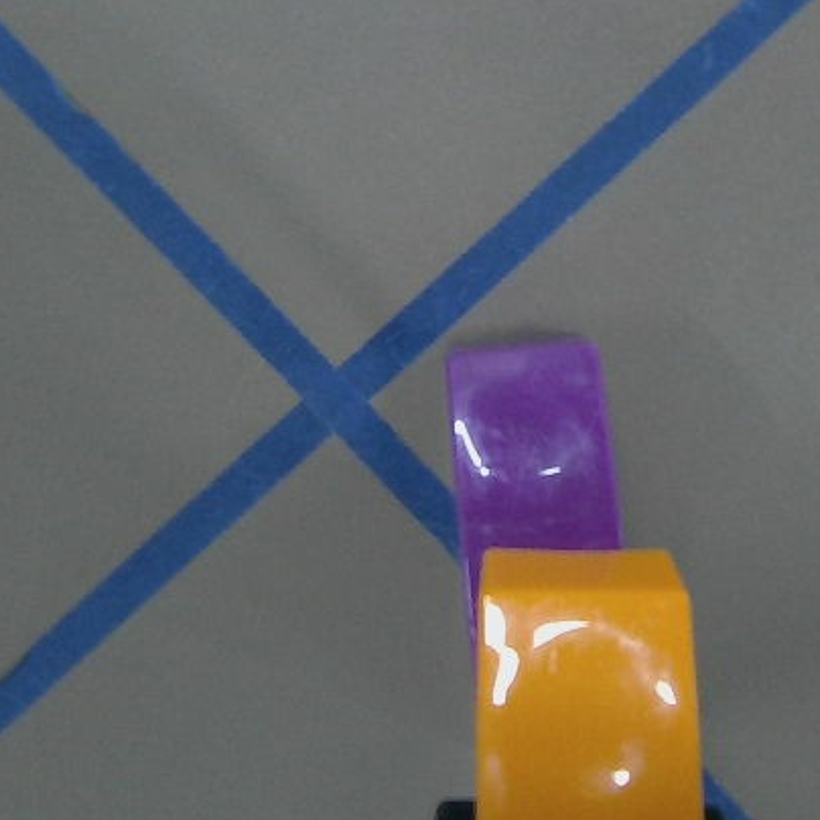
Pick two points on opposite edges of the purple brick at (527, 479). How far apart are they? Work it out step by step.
Actual size ≈ 3.1 cm
Endpoints: (458, 487), (616, 471)
Size in pixels = √((616 − 458)² + (487 − 471)²) = 159 px
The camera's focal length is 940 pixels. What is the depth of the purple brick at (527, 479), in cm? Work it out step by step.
Distance = focal length × actual size ÷ size in pixels = 940 × 3.1 ÷ 159 = 18.3 cm
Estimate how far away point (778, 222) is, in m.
0.207
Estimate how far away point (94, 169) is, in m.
0.200
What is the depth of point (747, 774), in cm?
21.8
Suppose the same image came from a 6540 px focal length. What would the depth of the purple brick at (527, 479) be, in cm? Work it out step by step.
Distance = focal length × actual size ÷ size in pixels = 6540 × 3.1 ÷ 159 = 127.5 cm
